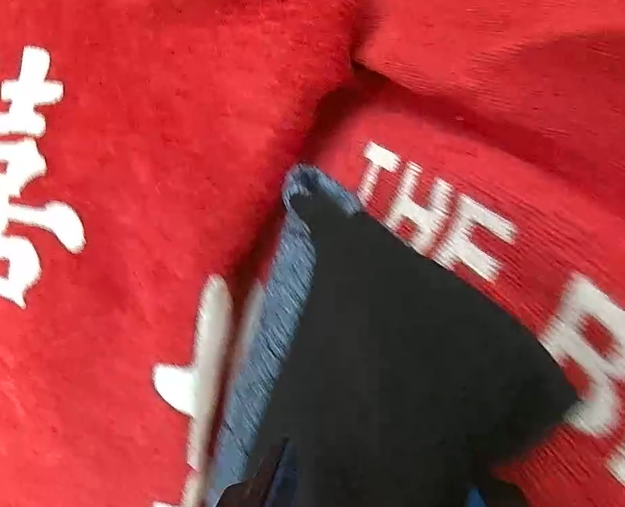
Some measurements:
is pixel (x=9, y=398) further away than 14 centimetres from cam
Yes.
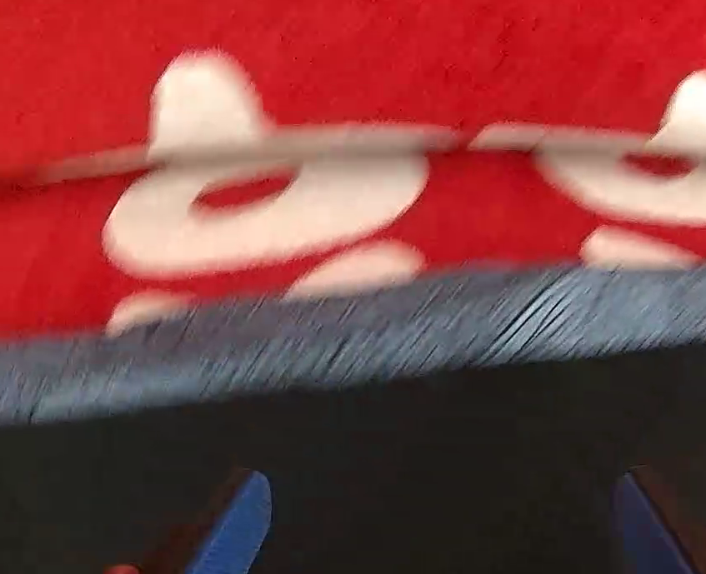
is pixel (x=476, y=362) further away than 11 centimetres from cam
Yes.
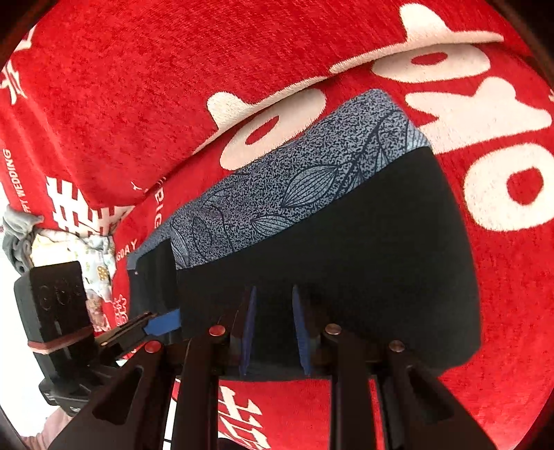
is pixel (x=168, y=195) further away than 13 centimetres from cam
Yes.
